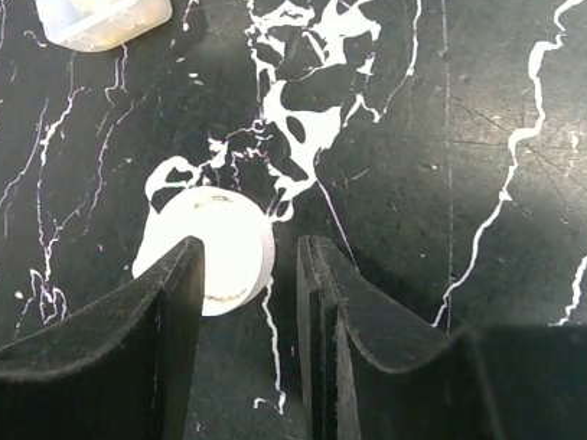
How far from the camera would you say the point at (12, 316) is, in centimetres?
22.2 centimetres
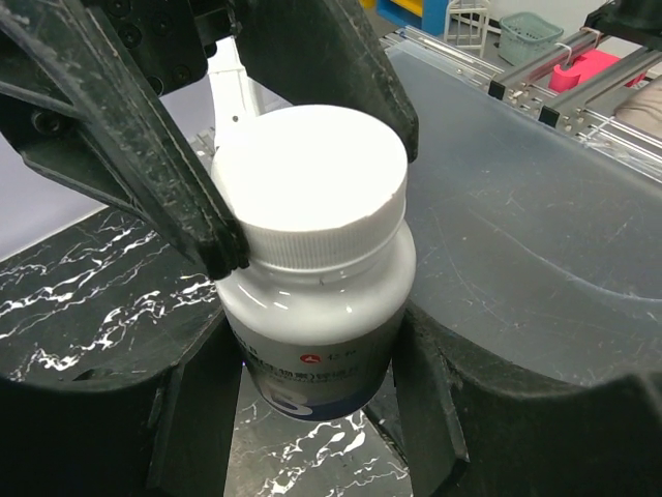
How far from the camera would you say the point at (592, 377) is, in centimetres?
40.6 centimetres
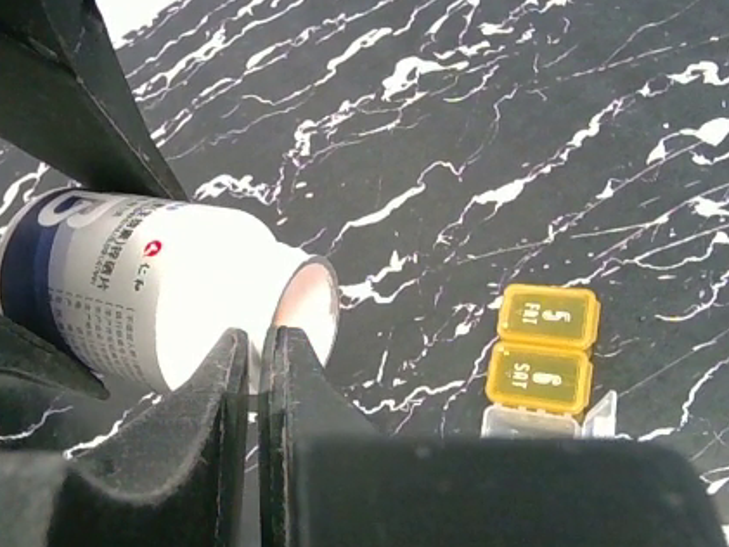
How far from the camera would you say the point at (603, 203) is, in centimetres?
36.2 centimetres
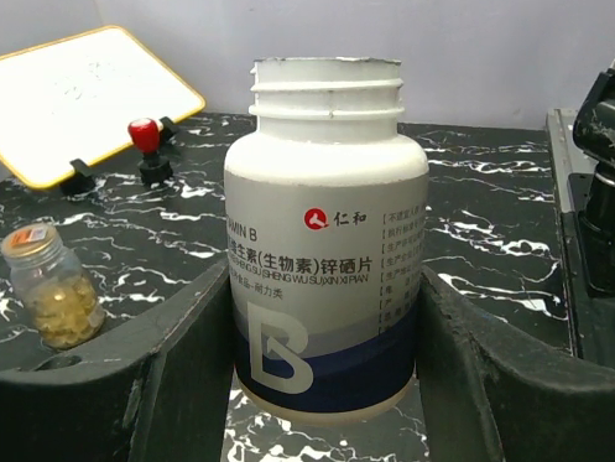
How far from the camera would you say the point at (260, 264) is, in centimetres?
10.9 centimetres
